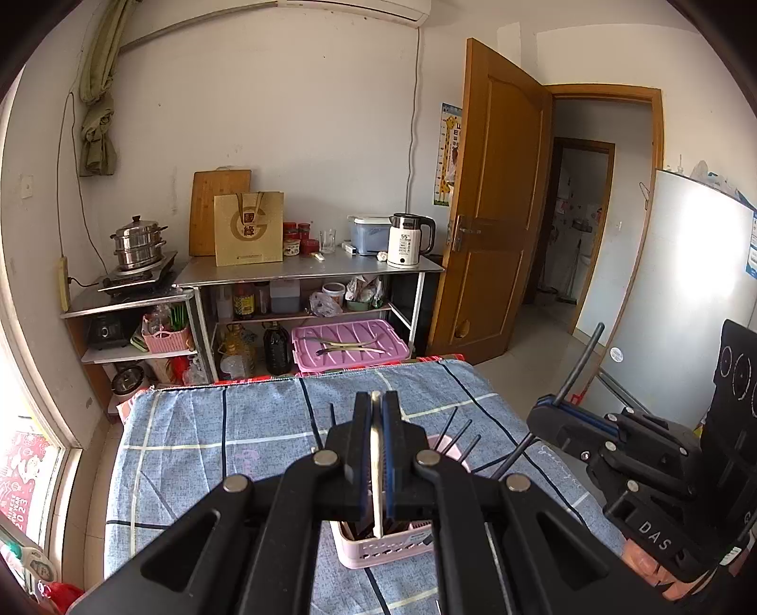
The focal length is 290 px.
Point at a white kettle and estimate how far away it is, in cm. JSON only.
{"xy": [406, 252], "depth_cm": 125.1}
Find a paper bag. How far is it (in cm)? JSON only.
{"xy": [248, 221], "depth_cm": 110.5}
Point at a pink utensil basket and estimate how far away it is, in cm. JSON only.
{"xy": [369, 551], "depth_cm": 25.0}
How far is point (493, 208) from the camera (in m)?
1.341
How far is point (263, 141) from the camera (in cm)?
117.3
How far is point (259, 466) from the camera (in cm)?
38.7
